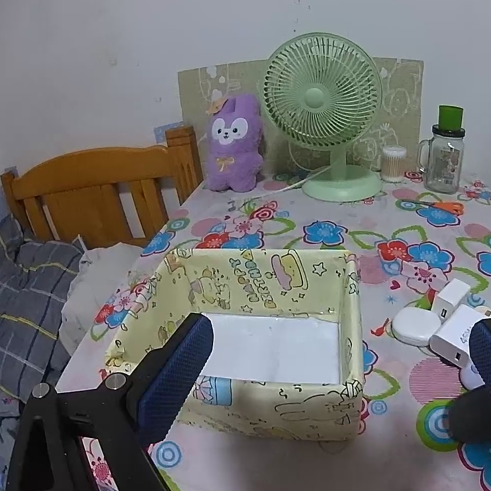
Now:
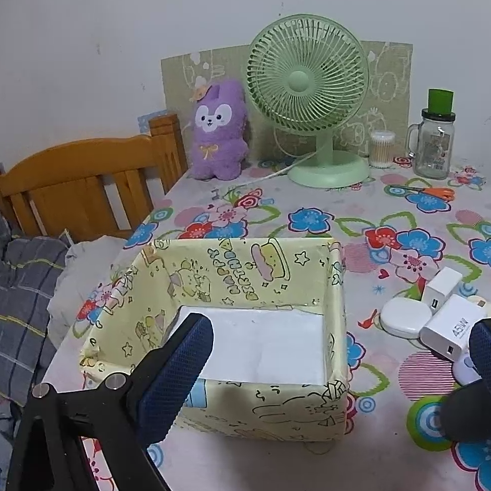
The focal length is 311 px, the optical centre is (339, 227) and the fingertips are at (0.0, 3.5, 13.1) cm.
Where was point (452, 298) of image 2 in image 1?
[460, 308]
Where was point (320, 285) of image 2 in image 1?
[336, 294]
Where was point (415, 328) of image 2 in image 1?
[425, 335]
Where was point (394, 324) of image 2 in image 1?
[405, 332]
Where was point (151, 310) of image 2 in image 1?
[173, 315]
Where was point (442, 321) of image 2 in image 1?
[451, 329]
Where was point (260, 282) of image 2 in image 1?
[279, 291]
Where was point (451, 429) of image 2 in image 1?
[458, 430]
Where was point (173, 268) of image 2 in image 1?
[194, 275]
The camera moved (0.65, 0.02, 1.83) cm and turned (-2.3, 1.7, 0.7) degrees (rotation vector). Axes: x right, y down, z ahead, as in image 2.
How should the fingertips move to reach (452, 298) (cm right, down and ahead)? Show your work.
In image 1: (460, 308)
Lens distortion: too large to triangulate
Depth ≈ 29.5 cm
Right of the camera ≈ 11.5 cm
Down from the camera ≈ 7.2 cm
From the fingertips = (right, down, depth) − fingertips = (11.5, 7.2, 29.5) − (0.0, 3.5, 13.1) = (11.5, 3.7, 16.4) cm
Is that point where the fingertips would close? no
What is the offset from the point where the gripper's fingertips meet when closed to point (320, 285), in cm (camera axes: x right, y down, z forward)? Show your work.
In image 1: (336, 294)
Lens distortion: small
With the camera's turn undone = (336, 294) rotated by (2.3, -1.7, -0.7) degrees = (328, 281)
Disparity in x = 328 − 320 = 8 px, too small to triangulate
Depth ≈ 29.9 cm
Right of the camera = (x − centre x) × depth / focal length = (320 − 339) × 29.9 / 311 = -1.8 cm
Down from the camera = (y − centre y) × depth / focal length = (285 − 227) × 29.9 / 311 = 5.6 cm
From the fingertips = (right, down, depth) − fingertips = (-1.8, 5.6, 29.9) − (0.0, 3.5, 13.1) = (-1.8, 2.1, 16.8) cm
Is that point where the fingertips would close? no
